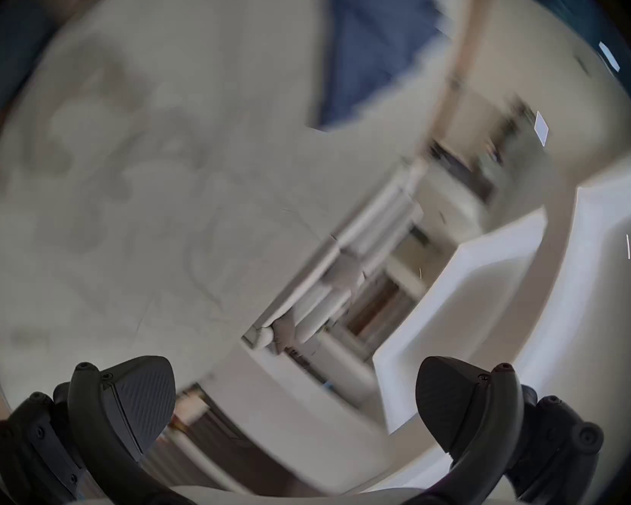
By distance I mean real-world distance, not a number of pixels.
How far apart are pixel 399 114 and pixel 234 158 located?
32.58 inches

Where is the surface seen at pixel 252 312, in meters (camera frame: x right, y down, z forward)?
(-0.309, 0.301, 1.019)

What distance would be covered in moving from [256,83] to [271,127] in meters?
0.094

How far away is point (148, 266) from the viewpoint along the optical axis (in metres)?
0.308

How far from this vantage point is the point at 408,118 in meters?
0.937

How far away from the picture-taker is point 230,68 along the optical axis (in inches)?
7.61

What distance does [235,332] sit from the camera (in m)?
0.993

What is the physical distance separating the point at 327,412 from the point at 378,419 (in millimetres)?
872

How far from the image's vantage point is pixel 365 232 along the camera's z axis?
258.4 cm

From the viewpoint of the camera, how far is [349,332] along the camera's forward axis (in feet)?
19.091

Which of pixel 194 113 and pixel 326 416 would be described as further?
pixel 326 416

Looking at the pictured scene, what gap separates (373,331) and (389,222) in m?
4.129

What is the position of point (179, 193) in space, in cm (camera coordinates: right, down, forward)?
(-20.5, -9.1, 27.7)

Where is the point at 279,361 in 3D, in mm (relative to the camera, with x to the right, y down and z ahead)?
(-344, 1102, 1981)

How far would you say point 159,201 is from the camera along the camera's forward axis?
10.05 inches

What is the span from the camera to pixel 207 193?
326 mm

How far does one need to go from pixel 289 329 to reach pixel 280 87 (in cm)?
223.0

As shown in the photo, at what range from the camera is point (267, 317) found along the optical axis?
77.85 inches

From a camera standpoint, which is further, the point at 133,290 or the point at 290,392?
the point at 290,392

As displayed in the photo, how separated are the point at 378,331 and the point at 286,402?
4.524m

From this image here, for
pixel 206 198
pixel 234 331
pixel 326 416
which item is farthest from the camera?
pixel 326 416

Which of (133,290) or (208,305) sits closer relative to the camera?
(133,290)

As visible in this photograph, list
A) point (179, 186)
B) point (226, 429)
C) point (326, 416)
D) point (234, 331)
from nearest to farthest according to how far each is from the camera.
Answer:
point (179, 186) → point (234, 331) → point (326, 416) → point (226, 429)
